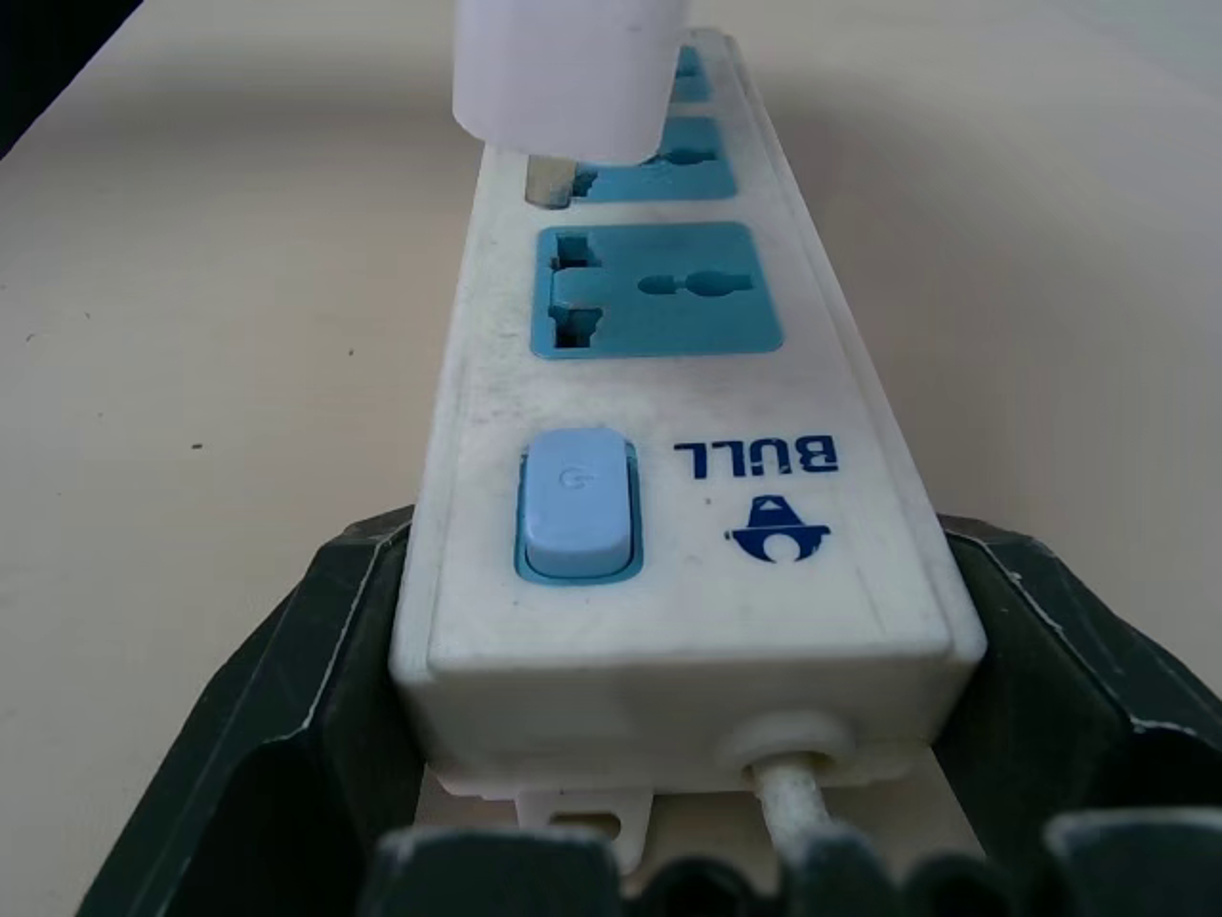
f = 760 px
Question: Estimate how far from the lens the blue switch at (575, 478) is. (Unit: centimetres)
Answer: 7.4cm

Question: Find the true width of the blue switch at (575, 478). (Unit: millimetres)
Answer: 10mm

